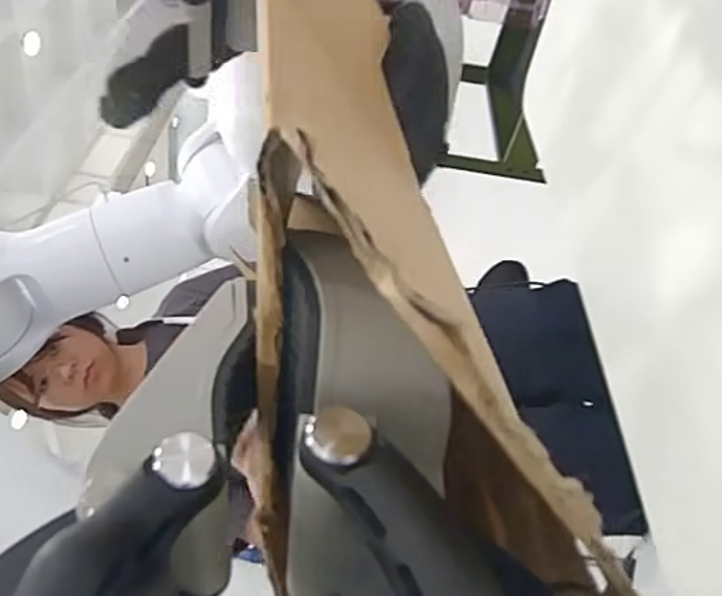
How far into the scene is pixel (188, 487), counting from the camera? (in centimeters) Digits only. 7.9
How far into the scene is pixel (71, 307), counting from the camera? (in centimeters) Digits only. 56.7
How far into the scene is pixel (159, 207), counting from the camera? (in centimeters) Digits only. 56.4
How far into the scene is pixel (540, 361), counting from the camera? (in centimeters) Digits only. 81.4
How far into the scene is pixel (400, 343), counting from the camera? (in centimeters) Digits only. 10.0
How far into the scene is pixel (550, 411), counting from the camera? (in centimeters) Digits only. 81.9
